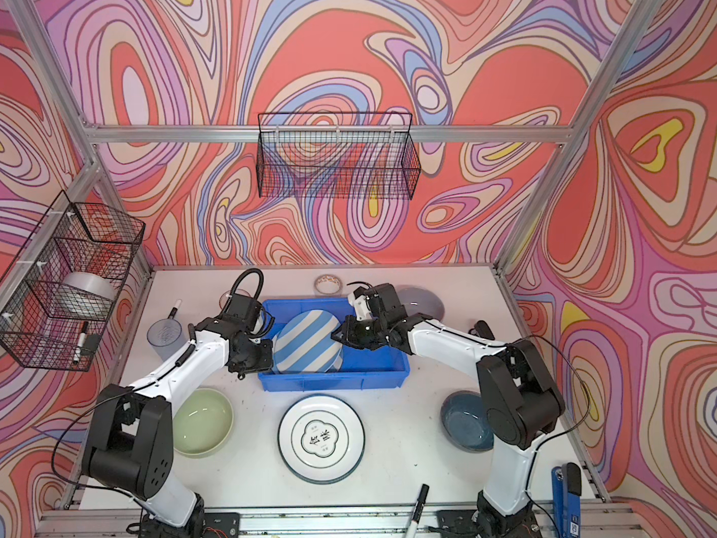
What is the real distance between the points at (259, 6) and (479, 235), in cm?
88.9
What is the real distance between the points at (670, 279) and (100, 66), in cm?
123.9
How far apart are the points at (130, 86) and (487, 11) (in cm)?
79.7
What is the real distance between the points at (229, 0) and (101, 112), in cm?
39.6
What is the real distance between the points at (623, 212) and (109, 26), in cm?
115.2
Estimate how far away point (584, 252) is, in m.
0.91
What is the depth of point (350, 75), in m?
0.87
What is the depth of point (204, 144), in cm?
97.3
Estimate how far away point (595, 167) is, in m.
0.88
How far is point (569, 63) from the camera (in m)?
0.84
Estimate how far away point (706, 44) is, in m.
0.64
